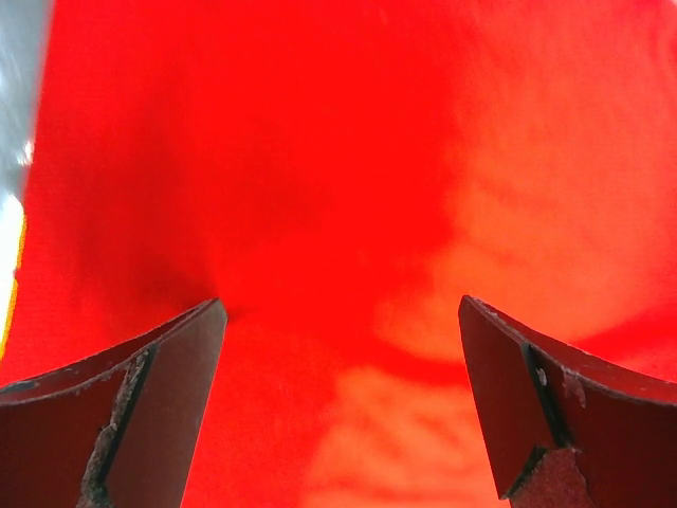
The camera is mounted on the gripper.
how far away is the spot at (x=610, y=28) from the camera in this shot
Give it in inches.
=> 8.0in
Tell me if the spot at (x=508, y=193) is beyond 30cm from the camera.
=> No
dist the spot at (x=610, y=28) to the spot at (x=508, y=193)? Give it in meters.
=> 0.097m
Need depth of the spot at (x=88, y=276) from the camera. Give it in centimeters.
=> 13.1cm
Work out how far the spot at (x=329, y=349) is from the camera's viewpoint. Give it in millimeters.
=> 183mm
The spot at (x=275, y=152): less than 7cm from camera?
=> No
